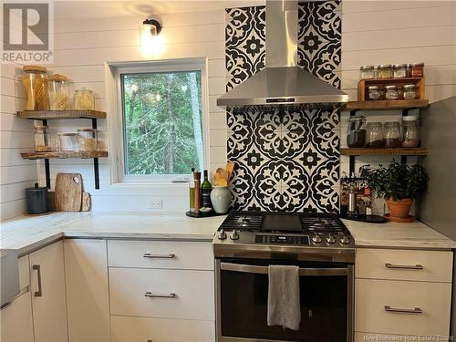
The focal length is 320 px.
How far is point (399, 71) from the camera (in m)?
2.08
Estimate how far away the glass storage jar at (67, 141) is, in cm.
252.1
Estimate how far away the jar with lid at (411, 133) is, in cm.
210.0
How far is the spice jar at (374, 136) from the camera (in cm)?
217.0
